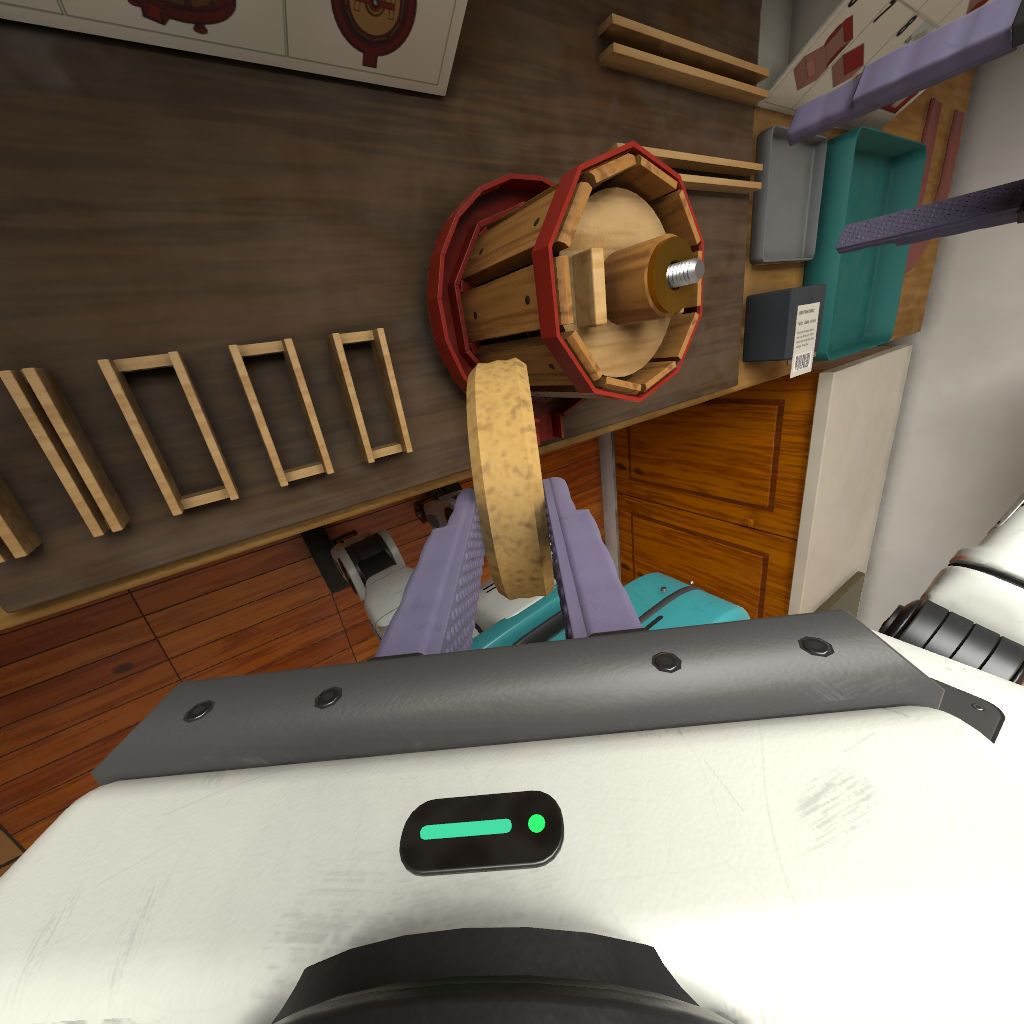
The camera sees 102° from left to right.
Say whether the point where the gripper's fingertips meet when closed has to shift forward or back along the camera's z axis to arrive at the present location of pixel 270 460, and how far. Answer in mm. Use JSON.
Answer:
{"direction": "forward", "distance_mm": 141}

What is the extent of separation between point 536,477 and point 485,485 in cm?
2.2

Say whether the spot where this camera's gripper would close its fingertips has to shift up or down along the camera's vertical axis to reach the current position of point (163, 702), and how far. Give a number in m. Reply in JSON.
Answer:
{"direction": "down", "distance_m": 0.039}

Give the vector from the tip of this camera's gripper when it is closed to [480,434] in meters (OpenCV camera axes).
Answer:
(-0.015, -0.030, -0.029)

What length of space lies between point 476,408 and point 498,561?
2.75 inches

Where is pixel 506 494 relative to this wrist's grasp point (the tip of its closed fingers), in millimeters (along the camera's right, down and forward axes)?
(-4, -4, -31)

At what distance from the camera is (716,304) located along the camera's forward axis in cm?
65.4

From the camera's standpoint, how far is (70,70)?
0.836ft

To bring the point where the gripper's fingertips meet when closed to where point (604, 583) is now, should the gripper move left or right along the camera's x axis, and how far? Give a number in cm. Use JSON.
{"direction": "right", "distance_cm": 2.4}

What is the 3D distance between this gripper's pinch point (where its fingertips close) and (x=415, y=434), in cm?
25.8

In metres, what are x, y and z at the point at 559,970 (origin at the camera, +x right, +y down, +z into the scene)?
(0.004, 0.038, 0.034)

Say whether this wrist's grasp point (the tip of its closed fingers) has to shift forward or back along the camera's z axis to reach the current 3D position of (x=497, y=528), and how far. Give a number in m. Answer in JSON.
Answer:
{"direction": "back", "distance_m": 0.027}

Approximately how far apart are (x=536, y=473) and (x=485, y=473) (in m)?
0.02

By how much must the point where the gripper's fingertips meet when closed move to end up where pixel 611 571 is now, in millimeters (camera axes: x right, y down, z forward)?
(27, 20, -92)

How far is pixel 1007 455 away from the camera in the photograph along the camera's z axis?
1185mm

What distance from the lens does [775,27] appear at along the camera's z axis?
59.6 cm

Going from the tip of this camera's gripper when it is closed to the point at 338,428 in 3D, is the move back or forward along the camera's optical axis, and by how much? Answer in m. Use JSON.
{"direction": "forward", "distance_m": 0.180}

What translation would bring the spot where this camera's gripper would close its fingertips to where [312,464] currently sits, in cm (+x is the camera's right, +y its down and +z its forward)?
(-18.3, -4.0, 16.8)

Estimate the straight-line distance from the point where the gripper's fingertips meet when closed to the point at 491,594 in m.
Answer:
0.45

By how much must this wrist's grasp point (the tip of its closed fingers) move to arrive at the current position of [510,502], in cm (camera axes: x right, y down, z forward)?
(-0.2, -0.1, -3.1)
